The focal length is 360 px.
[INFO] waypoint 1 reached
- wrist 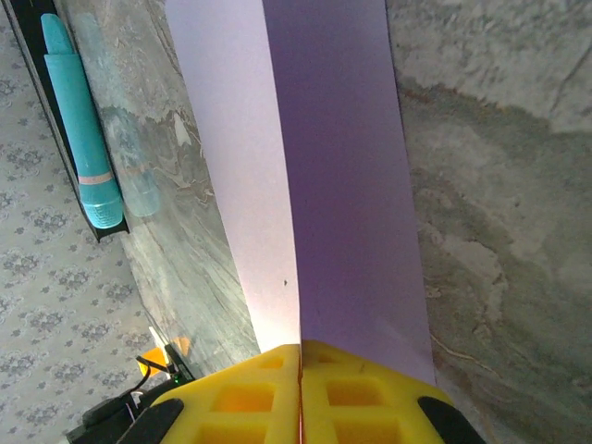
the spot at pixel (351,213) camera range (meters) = 0.085
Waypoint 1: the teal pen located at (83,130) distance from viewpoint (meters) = 0.401
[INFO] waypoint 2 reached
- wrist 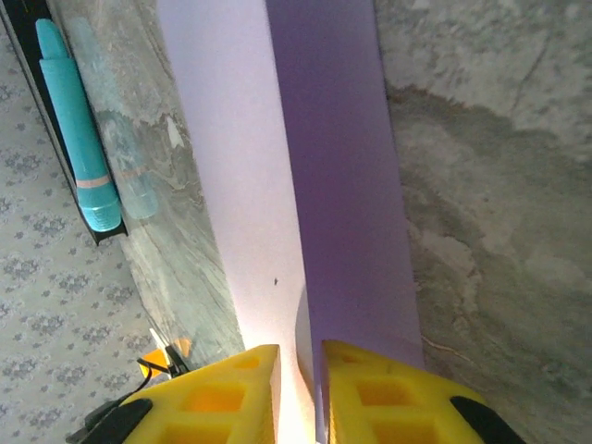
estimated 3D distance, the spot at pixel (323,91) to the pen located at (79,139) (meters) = 0.418
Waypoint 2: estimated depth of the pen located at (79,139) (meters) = 0.405
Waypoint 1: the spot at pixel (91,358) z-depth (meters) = 0.715
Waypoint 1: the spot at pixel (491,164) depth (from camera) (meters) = 0.064
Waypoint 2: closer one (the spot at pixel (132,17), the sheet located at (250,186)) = sheet located at (250,186)
